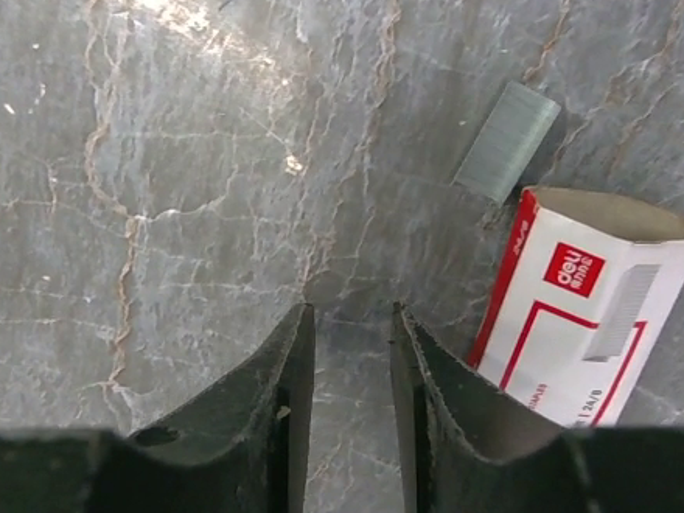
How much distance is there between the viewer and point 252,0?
0.415 ft

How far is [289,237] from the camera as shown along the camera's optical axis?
0.148 m

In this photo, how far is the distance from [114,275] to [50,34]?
0.059 meters

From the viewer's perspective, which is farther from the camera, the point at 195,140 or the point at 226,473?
the point at 195,140

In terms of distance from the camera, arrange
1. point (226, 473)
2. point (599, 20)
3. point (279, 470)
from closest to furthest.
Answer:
point (226, 473)
point (279, 470)
point (599, 20)

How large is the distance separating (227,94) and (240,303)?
0.053 metres

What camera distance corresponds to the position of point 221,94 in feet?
0.444

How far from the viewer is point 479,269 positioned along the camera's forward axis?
0.148 meters

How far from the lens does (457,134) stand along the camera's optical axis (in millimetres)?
134

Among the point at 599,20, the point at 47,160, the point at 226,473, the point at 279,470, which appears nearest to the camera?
the point at 226,473

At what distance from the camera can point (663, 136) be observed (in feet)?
0.428

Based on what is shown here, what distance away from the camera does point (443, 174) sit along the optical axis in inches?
5.46

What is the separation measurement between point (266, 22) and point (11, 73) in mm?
60

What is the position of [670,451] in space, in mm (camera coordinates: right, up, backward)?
(18, -11, -33)

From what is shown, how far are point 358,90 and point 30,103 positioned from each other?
7.6 centimetres

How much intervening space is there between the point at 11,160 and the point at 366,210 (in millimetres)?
86

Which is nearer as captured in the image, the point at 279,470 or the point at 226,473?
the point at 226,473

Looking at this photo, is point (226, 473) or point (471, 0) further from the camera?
point (471, 0)

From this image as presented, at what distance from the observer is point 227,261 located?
153 mm

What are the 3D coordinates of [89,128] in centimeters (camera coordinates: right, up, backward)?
(-5.8, 3.0, -14.1)

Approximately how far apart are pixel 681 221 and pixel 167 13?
12.0 cm

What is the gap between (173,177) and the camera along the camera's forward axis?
0.475 ft

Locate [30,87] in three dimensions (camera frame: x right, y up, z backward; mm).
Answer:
(-71, 38, -139)
